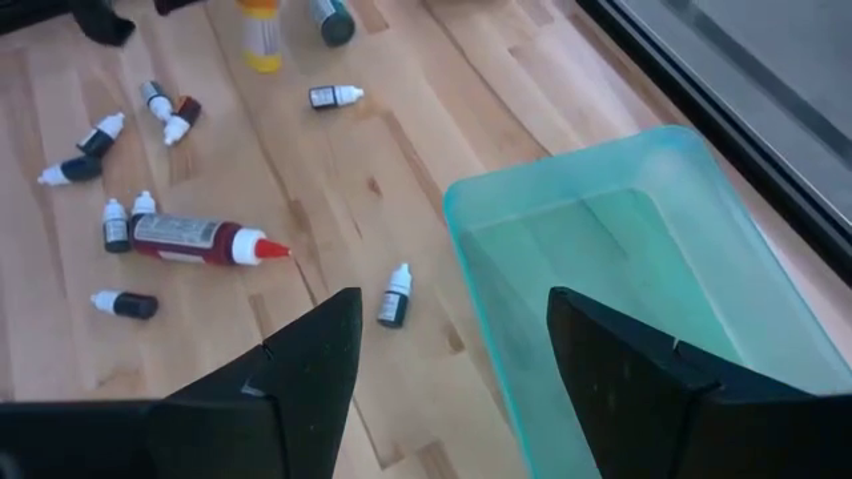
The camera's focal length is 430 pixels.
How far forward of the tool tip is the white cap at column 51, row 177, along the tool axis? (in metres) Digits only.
0.28
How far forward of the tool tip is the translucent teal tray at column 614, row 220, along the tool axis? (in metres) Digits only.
0.24
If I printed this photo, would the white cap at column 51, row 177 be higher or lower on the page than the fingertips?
higher
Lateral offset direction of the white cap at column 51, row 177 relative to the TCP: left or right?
left
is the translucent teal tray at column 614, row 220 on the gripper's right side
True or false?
true
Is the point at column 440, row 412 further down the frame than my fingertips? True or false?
true
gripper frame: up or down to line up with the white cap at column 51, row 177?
down
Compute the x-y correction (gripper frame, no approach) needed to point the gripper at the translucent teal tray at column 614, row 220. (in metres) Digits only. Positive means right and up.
0.14, -0.05
